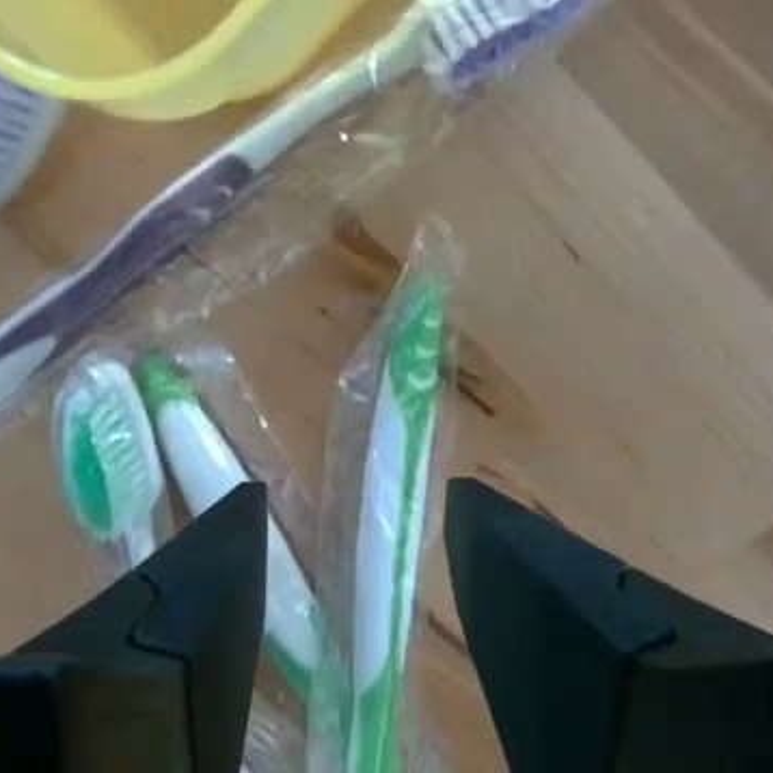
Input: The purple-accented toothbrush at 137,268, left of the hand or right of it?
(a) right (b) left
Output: b
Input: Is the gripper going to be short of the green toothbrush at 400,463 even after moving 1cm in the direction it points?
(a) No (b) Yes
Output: b
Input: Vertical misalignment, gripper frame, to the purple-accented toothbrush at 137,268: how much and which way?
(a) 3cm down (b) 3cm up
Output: b
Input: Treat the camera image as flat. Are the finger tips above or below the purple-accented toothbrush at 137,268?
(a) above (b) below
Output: b
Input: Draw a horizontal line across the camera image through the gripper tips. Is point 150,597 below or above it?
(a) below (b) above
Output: a
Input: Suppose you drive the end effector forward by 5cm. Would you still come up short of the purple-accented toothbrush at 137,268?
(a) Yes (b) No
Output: b
